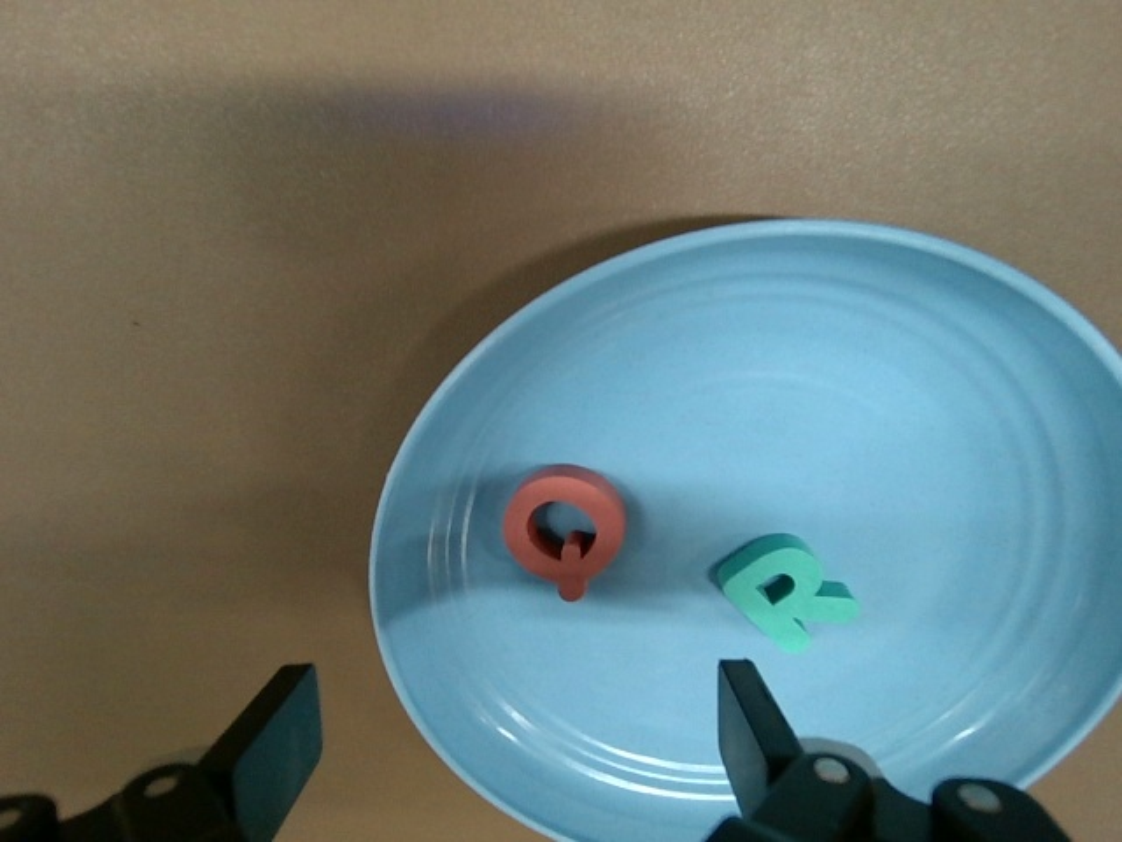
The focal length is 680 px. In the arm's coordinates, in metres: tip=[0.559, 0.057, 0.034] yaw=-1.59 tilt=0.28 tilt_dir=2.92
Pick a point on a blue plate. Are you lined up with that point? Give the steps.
Blue plate: pixel (866, 390)
Where the gripper would land: (532, 590)
Offset right in the picture ≈ 0.084 m
Offset up in the picture ≈ 0.062 m
Picture right, in the arm's axes = (cos(yaw), sin(yaw)) = (cos(-1.59), sin(-1.59)) = (-0.019, -1.000)
Picture up, in the arm's axes = (-sin(yaw), cos(yaw)) = (1.000, -0.019)
Move = offset right * picture right + offset up * picture up = 0.084 * (-0.019, -1.000) + 0.062 * (1.000, -0.019) = (0.060, -0.085) m
Target = tip + move = (0.559, 0.057) + (0.060, -0.085) = (0.619, -0.028) m
Length of the move = sqrt(0.060^2 + (-0.085)^2) = 0.104 m
Lined up (within 0.02 m)? 0.104 >= 0.02, so no
